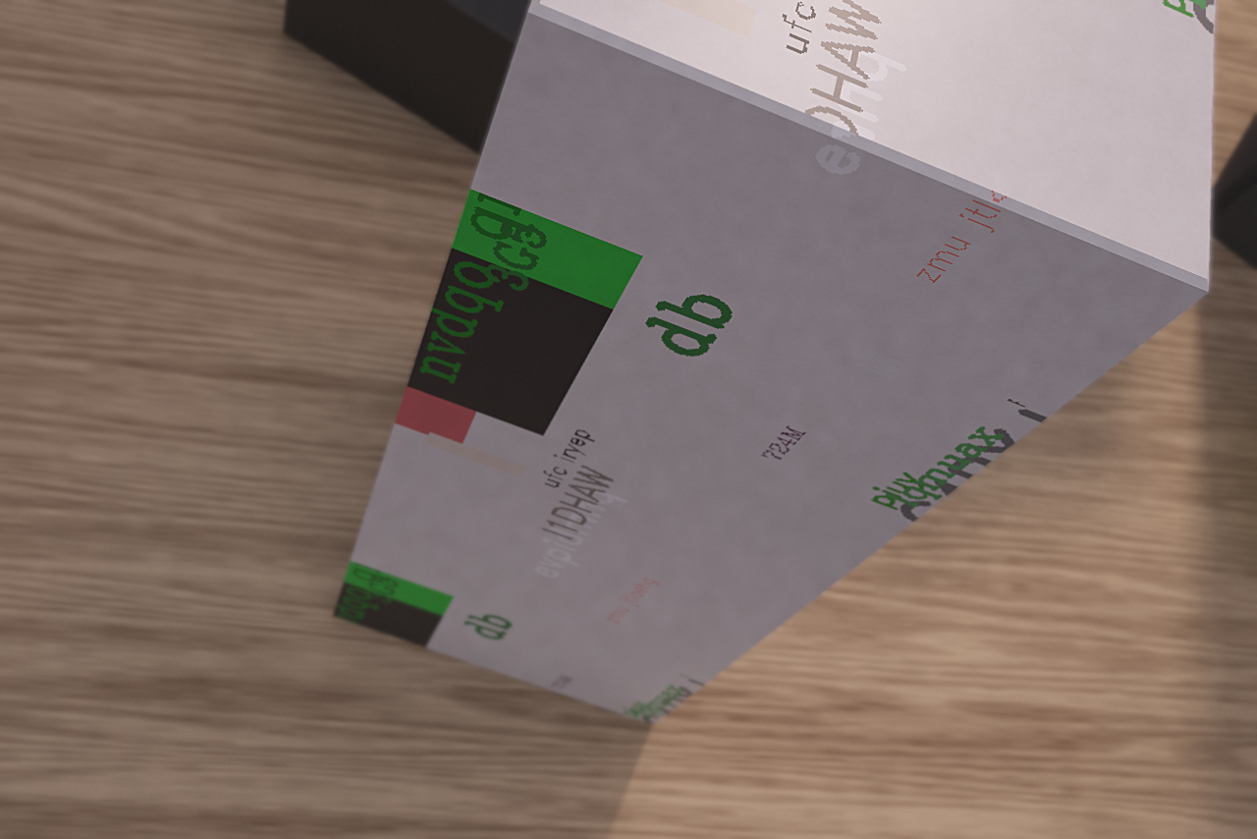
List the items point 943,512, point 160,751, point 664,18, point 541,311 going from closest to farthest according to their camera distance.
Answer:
point 664,18
point 541,311
point 160,751
point 943,512

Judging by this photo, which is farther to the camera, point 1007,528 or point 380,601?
point 1007,528

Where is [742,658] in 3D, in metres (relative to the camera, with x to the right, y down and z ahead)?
(0.026, 0.055, 0.310)

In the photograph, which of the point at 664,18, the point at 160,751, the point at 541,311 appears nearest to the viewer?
the point at 664,18

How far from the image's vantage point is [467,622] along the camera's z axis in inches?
10.59

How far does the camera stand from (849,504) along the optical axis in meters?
0.191

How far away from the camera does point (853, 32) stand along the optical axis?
0.449 ft

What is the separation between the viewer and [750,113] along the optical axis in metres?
0.131

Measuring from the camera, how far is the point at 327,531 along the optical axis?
29.4 centimetres

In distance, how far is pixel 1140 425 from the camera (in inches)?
14.80

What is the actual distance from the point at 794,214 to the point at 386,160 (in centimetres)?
21.9

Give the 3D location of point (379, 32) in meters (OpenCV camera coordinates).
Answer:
(-0.061, -0.095, 0.331)

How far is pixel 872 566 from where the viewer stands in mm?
331

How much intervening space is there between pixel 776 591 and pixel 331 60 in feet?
0.662

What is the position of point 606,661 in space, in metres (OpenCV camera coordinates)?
(-0.004, 0.049, 0.269)

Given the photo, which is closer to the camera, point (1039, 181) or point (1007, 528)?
point (1039, 181)

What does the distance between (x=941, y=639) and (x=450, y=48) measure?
186mm

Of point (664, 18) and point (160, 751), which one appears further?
point (160, 751)

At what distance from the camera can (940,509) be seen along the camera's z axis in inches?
13.54

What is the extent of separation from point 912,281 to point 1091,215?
0.020 m

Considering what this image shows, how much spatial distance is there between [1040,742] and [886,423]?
183 millimetres

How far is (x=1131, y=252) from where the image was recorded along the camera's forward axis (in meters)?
0.135

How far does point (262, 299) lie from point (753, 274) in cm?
19.1
